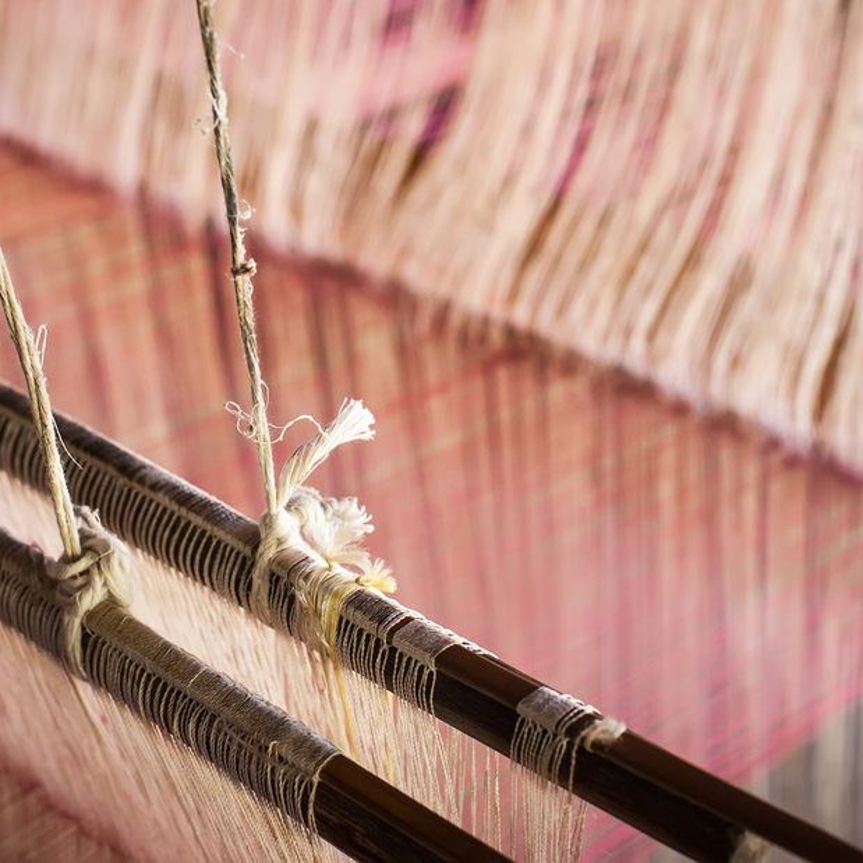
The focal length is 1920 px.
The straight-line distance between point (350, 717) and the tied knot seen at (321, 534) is 5 cm.
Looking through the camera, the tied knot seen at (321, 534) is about 48 cm away.
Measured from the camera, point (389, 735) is 47 cm away.
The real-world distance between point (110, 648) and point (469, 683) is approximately 10 cm.
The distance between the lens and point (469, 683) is 43 cm.
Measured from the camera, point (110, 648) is 47 cm away.
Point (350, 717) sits 47 cm from the camera.
